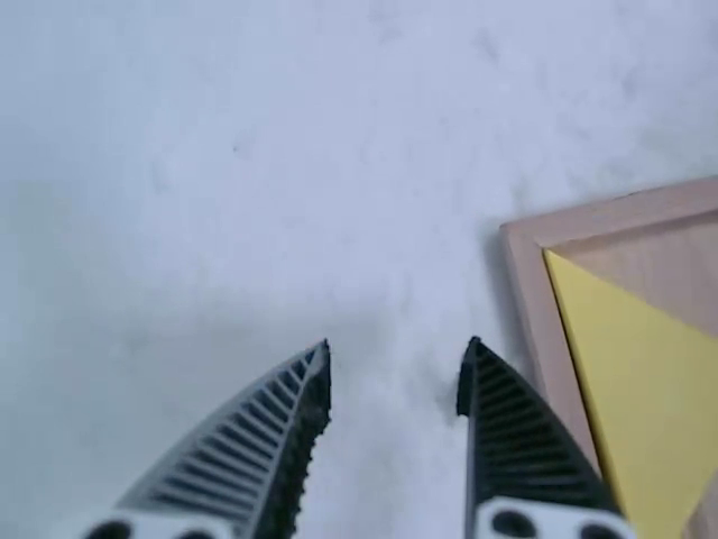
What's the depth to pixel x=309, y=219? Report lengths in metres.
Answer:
0.152 m
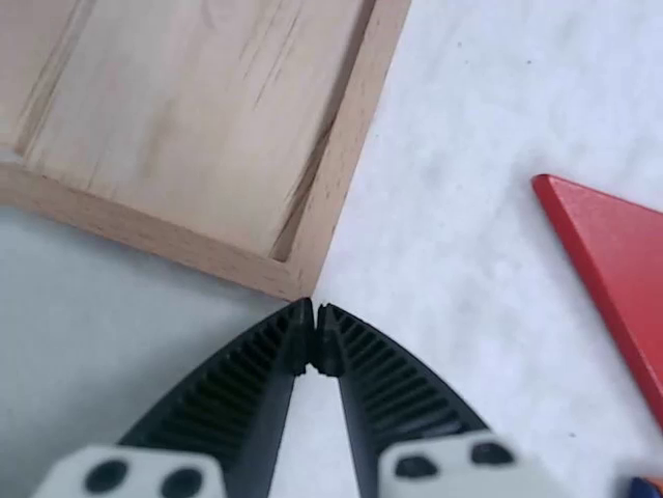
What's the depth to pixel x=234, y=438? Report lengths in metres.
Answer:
0.086 m
